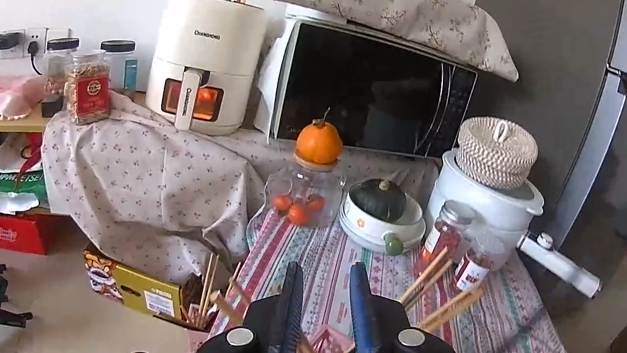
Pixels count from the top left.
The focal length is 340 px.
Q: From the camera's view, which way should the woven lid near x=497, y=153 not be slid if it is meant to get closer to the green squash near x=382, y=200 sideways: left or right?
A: Right.
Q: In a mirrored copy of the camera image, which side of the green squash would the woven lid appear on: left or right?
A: Left.
